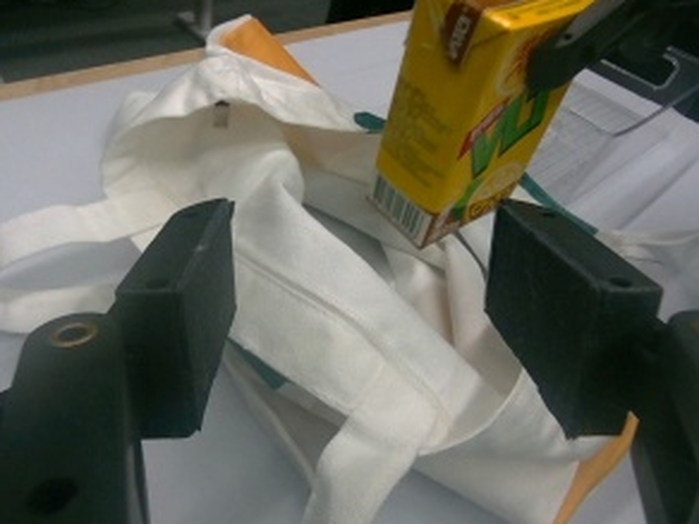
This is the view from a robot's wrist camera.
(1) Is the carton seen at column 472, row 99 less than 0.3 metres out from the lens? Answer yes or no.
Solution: yes
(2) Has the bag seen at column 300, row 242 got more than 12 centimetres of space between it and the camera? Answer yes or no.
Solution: yes
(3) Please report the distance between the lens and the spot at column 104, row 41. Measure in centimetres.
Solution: 177.4 centimetres.
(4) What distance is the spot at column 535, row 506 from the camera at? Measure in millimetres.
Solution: 219 millimetres or so.
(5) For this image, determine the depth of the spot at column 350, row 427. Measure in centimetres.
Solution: About 16.1 centimetres.
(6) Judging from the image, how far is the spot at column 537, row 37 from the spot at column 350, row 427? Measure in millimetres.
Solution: About 143 millimetres apart.
